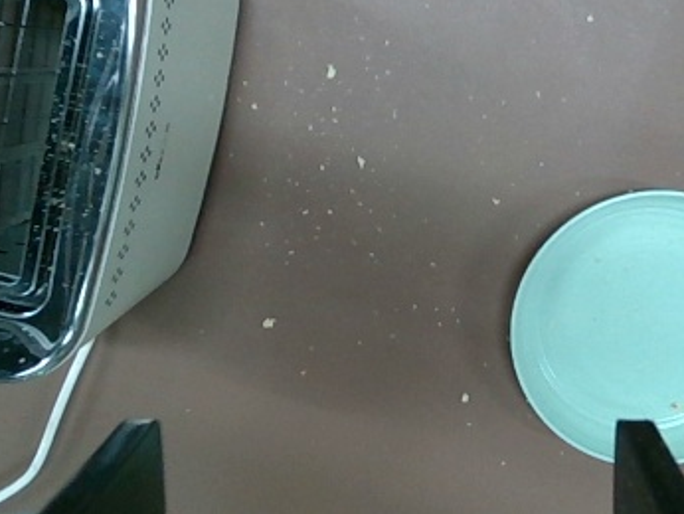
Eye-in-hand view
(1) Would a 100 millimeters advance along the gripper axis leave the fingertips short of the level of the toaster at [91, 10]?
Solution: yes
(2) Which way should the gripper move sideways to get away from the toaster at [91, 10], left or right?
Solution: right
